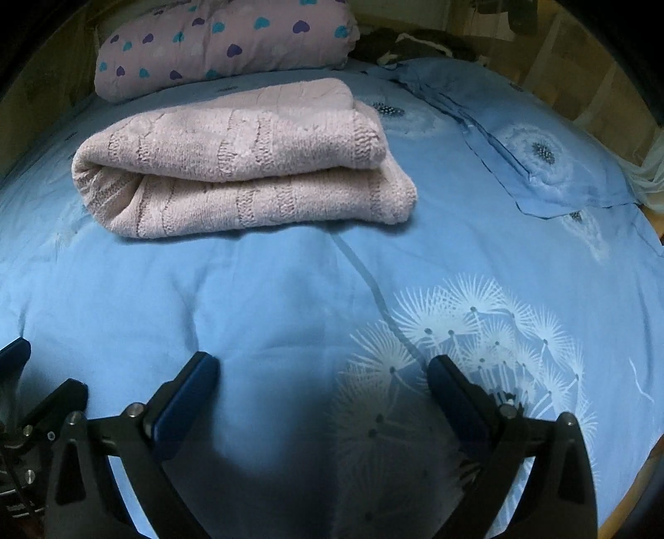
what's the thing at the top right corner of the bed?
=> it's a blue pillow with a white dandelion print.
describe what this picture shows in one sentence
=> a robot gripper is over a bed with a blue dandelion-print cover, where a folded pale pink knit sits near a heart-patterned bundle and a blue pillow.
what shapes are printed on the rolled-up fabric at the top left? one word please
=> hearts
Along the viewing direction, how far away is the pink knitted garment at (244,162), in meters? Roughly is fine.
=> 0.12 m
